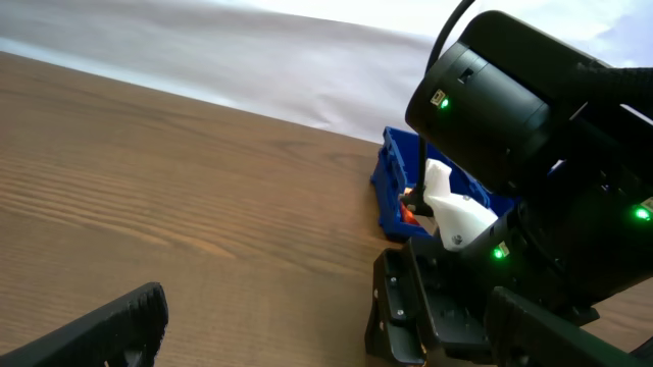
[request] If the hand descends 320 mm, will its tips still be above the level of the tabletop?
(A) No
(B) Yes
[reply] (A)
